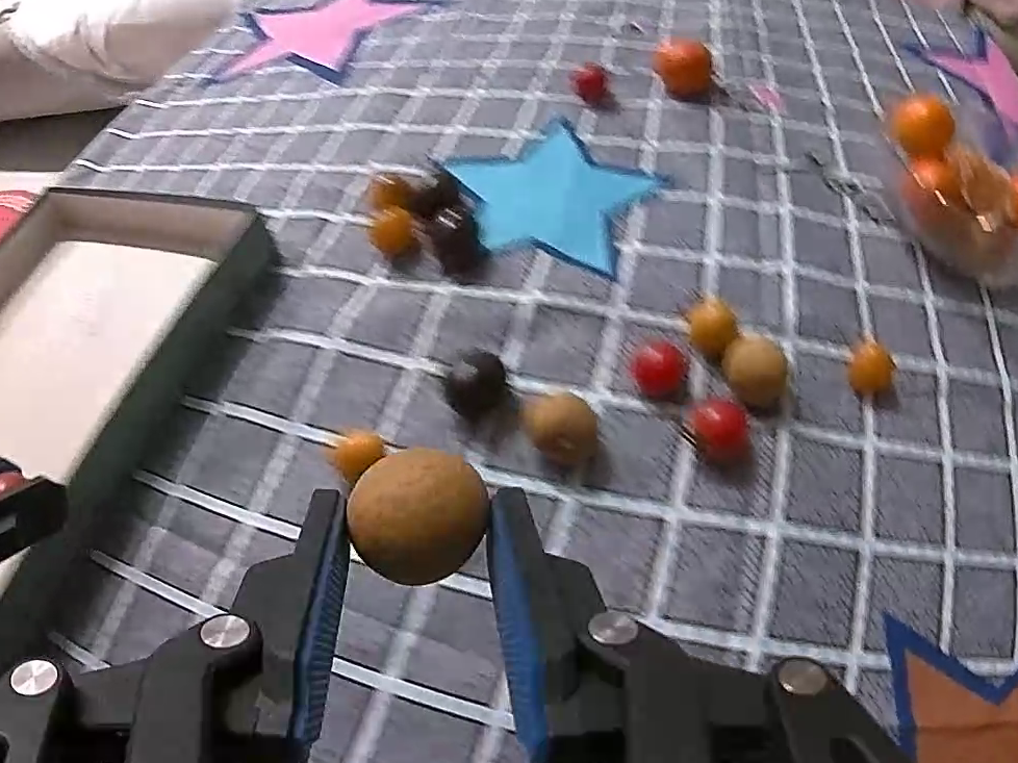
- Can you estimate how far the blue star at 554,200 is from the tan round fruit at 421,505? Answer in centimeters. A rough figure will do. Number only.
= 24
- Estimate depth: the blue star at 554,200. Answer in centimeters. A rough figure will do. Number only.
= 32
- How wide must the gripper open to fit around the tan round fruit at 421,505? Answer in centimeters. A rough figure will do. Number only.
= 3
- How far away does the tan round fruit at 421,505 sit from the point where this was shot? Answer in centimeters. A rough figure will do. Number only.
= 11
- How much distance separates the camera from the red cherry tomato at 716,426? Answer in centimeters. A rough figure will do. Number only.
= 21
